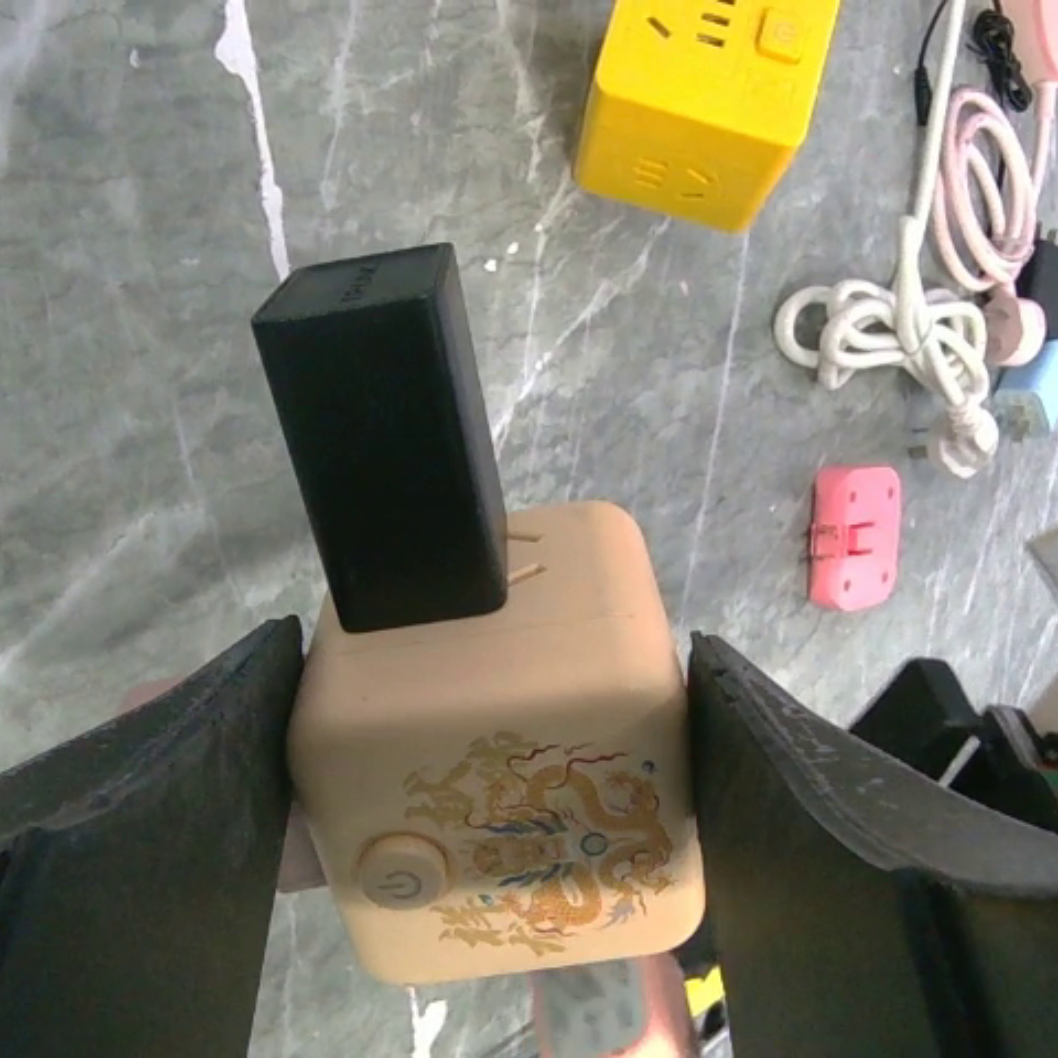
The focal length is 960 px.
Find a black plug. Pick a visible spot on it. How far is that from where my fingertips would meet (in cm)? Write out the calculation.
Where the fingertips would meet: pixel (502, 647), depth ≈ 14.9 cm
Black plug: pixel (384, 430), depth ≈ 12.7 cm
Forward = object depth − fingertip depth = 12.7 − 14.9 = -2.2 cm
Right of the fingertips ≈ -1.5 cm
Down from the fingertips ≈ -3.1 cm
Total distance = √(forward² + right² + down²) = √((-2.2)² + (-1.5)² + (-3.1)²) = 4.1 cm
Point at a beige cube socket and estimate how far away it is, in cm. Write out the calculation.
Position in the image: (492, 752)
Edges: (292, 773), (685, 717)
Size in pixels = √((685 − 292)² + (773 − 717)²) = 397 px
True size ≈ 5.4 cm
Distance = focal length × true size / size in pixels = 960 × 5.4 / 397 = 13.1 cm
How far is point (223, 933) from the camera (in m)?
0.109
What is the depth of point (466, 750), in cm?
12.8
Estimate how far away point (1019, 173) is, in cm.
51.3
